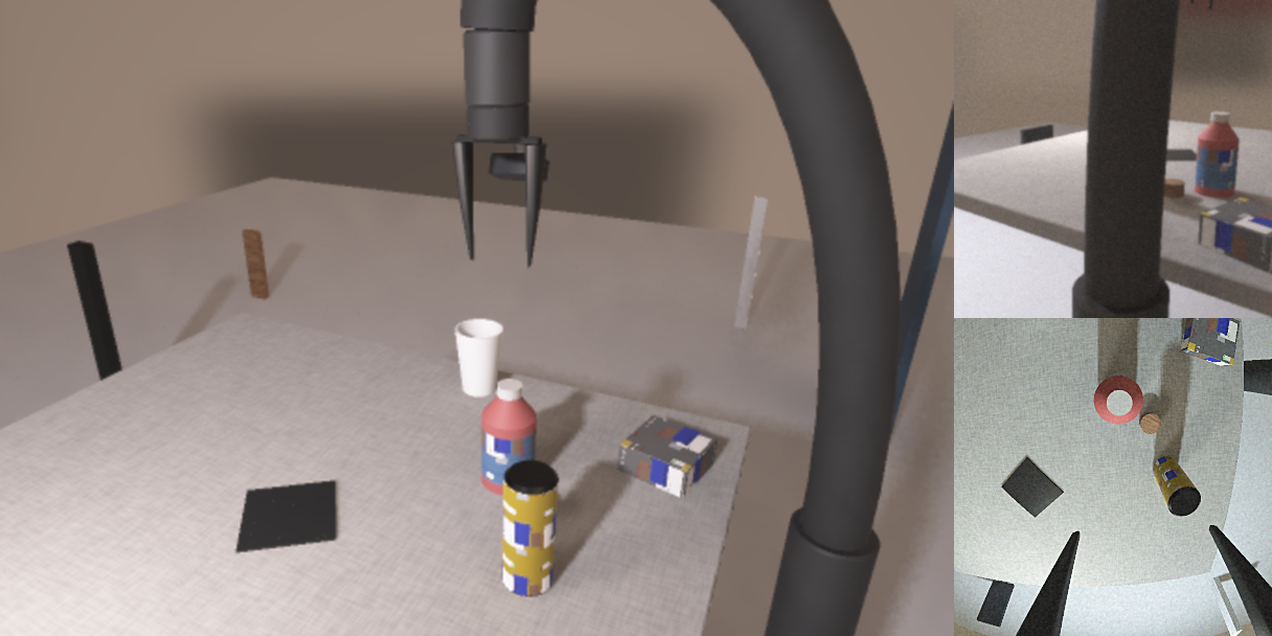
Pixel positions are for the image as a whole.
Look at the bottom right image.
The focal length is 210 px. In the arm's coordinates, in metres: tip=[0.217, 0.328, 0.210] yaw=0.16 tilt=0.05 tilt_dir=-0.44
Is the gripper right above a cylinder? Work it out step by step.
Cylinder: at (1150, 423)
Where the gripper would land: (1121, 418)
Error right in the picture ≈ 0.050 m
Error up in the picture ≈ -0.004 m
Picture right, in the arm's axes = (cos(yaw), sin(yaw)) = (cos(0.16), sin(0.16)) = (0.987, 0.159)
Picture up, in the arm's axes = (-sin(yaw), cos(yaw)) = (-0.159, 0.987)
Move = error right × picture right + error up × picture up = 0.050 × (0.987, 0.159) + (-0.004) × (-0.159, 0.987) = (0.050, 0.004) m
Target = tip + move = (0.217, 0.328) + (0.050, 0.004) = (0.267, 0.332) m
Length of the move = √(0.050² + 0.004²) = 0.050 m
Lined up (within 0.02 m)? 0.050 ≥ 0.02, so no
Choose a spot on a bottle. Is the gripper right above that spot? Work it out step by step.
Bottle: at (1119, 400)
Where the gripper would land: (1121, 418)
Error right in the picture ≈ -0.007 m
Error up in the picture ≈ 0.047 m
Picture right, in the arm's axes = (cos(yaw), sin(yaw)) = (cos(0.16), sin(0.16)) = (0.987, 0.159)
Picture up, in the arm's axes = (-sin(yaw), cos(yaw)) = (-0.159, 0.987)
Move = error right × picture right + error up × picture up = -0.007 × (0.987, 0.159) + 0.047 × (-0.159, 0.987) = (-0.014, 0.045) m
Target = tip + move = (0.217, 0.328) + (-0.014, 0.045) = (0.203, 0.373) m
Length of the move = √((-0.014)² + 0.045²) = 0.047 m
Lined up (within 0.02 m)? 0.047 ≥ 0.02, so no
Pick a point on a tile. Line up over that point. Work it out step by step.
Tile: at (1031, 487)
Where the gripper would land: (1121, 418)
Error right in the picture ≈ -0.198 m
Error up in the picture ≈ -0.135 m
Picture right, in the arm's axes = (cos(yaw), sin(yaw)) = (cos(0.16), sin(0.16)) = (0.987, 0.159)
Picture up, in the arm's axes = (-sin(yaw), cos(yaw)) = (-0.159, 0.987)
Move = error right × picture right + error up × picture up = -0.198 × (0.987, 0.159) + (-0.135) × (-0.159, 0.987) = (-0.174, -0.165) m
Target = tip + move = (0.217, 0.328) + (-0.174, -0.165) = (0.043, 0.163) m
Length of the move = √((-0.174)² + (-0.165)²) = 0.240 m
Lined up before moving (within 0.02 m)? 0.240 ≥ 0.02, so no
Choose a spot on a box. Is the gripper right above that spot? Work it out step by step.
Box: at (1210, 335)
Where the gripper would land: (1121, 418)
Error right in the picture ≈ 0.154 m
Error up in the picture ≈ 0.157 m
Picture right, in the arm's axes = (cos(yaw), sin(yaw)) = (cos(0.16), sin(0.16)) = (0.987, 0.159)
Picture up, in the arm's axes = (-sin(yaw), cos(yaw)) = (-0.159, 0.987)
Move = error right × picture right + error up × picture up = 0.154 × (0.987, 0.159) + 0.157 × (-0.159, 0.987) = (0.127, 0.179) m
Target = tip + move = (0.217, 0.328) + (0.127, 0.179) = (0.344, 0.507) m
Length of the move = √(0.127² + 0.179²) = 0.219 m
Lined up (within 0.02 m)? 0.219 ≥ 0.02, so no
